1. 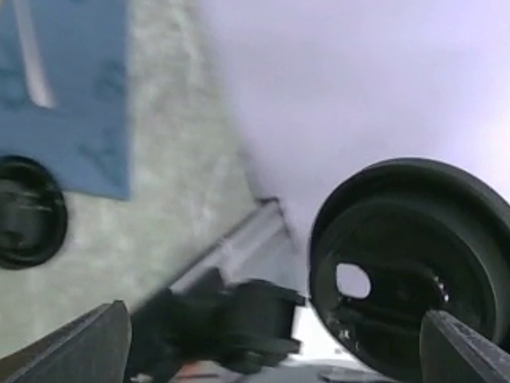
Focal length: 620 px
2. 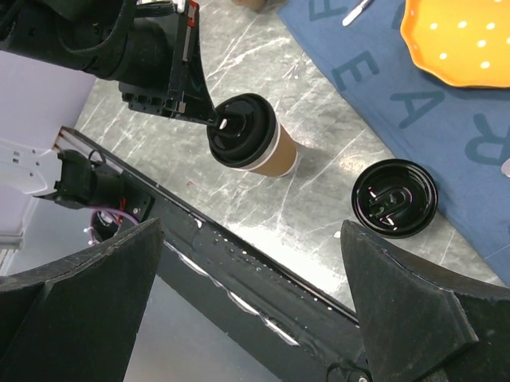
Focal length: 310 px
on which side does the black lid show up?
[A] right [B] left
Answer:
[A]
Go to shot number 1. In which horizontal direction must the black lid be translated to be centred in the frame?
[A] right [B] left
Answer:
[A]
